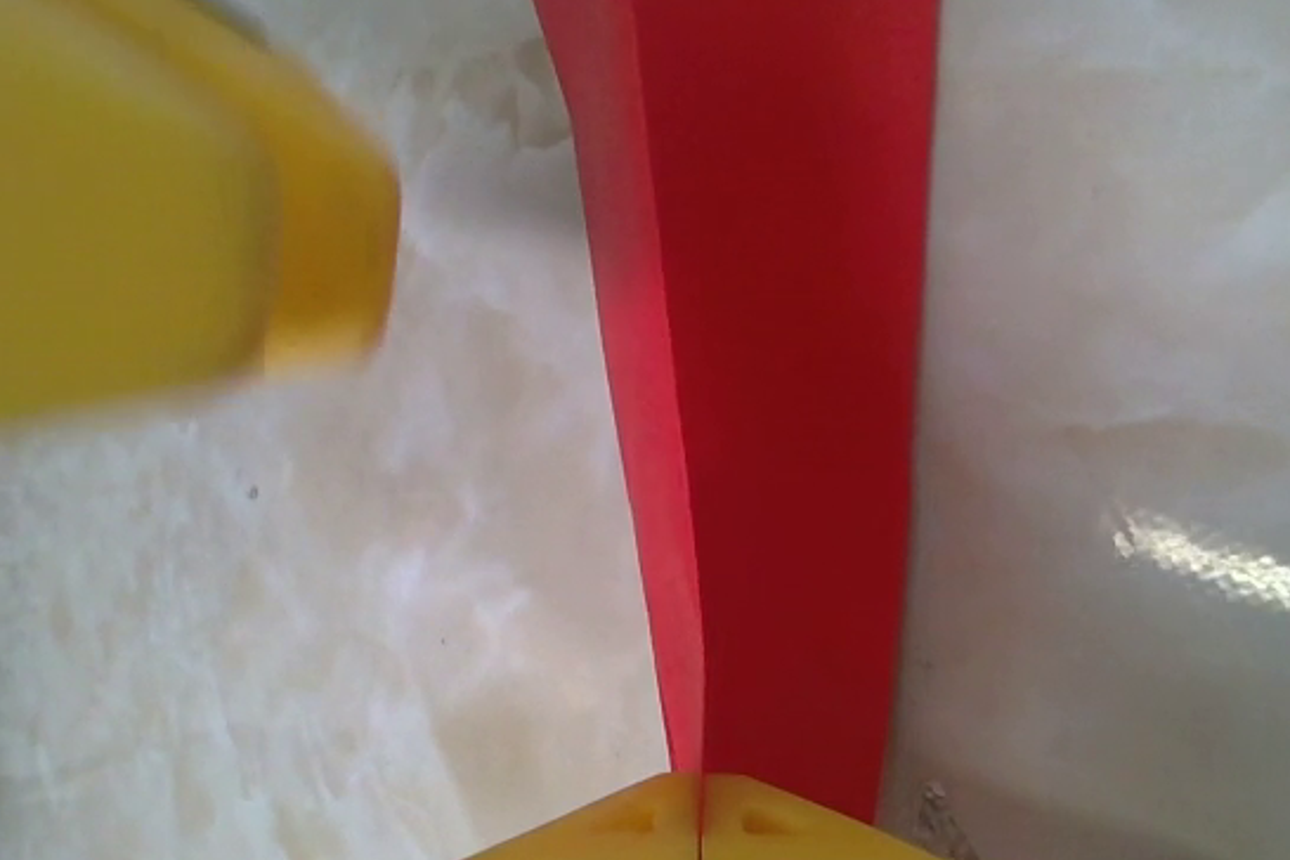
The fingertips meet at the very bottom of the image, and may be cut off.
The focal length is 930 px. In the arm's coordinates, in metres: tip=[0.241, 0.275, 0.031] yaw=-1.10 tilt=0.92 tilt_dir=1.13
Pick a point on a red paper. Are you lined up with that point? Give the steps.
Red paper: at (743, 41)
Spot straight below the gripper: (800, 805)
Gap right in the picture ≈ -0.002 m
Gap up in the picture ≈ 0.098 m
Picture right, in the arm's axes = (cos(yaw), sin(yaw)) = (cos(-1.10), sin(-1.10)) = (0.454, -0.891)
Picture up, in the arm's axes = (-sin(yaw), cos(yaw)) = (0.891, 0.454)
Move = gap right * picture right + gap up * picture up = -0.002 * (0.454, -0.891) + 0.098 * (0.891, 0.454) = (0.086, 0.046) m
Target = tip + move = (0.241, 0.275) + (0.086, 0.046) = (0.327, 0.321) m
Distance to move = sqrt(0.086^2 + 0.046^2) = 0.098 m
Lined up (within 0.02 m)? 0.098 >= 0.02, so no
